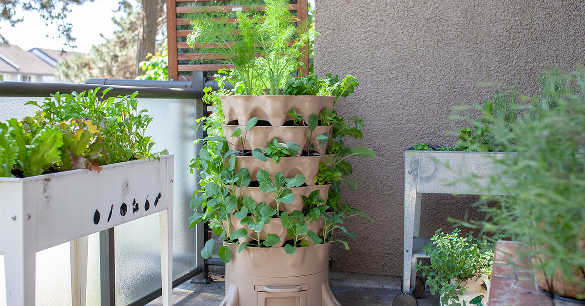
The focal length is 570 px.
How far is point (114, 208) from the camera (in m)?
2.129
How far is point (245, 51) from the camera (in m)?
2.679
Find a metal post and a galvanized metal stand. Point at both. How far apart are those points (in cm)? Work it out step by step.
Metal post: at (201, 226), depth ≈ 349.8 cm
Galvanized metal stand: at (435, 182), depth ≈ 285.5 cm
Difference in the image plane ≈ 131.4 cm
Depth difference = 349.8 − 285.5 = 64.3 cm
Total distance = √(difference in the image plane² + depth difference²) = √(131.4² + 64.3²) = 146.3 cm
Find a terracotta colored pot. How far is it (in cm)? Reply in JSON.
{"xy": [272, 107], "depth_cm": 266.4}
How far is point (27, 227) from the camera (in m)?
1.790
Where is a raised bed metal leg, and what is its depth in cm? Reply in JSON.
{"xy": [410, 218], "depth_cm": 295.6}
